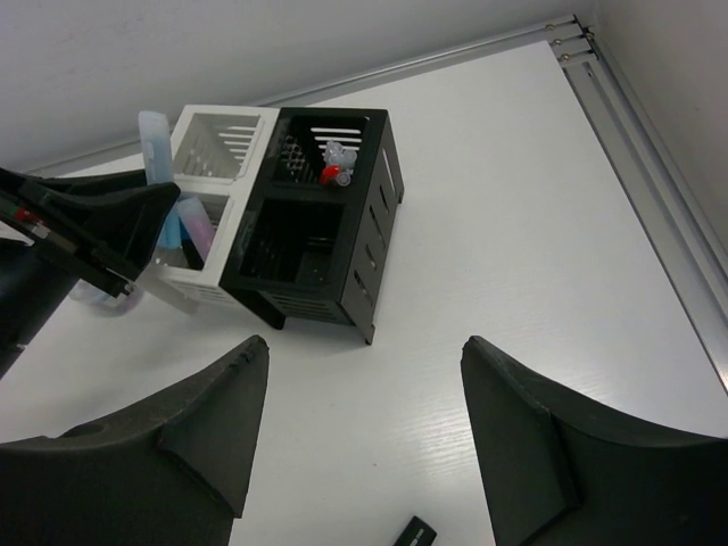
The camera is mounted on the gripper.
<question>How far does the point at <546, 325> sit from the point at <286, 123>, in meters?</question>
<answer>Somewhere around 0.31 m.</answer>
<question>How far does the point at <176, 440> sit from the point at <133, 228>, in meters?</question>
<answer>Somewhere around 0.30 m.</answer>
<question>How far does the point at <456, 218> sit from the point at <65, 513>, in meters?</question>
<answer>Somewhere around 0.46 m.</answer>
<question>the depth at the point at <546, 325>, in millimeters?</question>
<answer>Somewhere near 427 mm.</answer>
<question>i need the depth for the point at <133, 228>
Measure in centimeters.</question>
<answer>About 33 cm.</answer>
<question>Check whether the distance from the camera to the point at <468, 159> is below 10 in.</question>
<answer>no</answer>
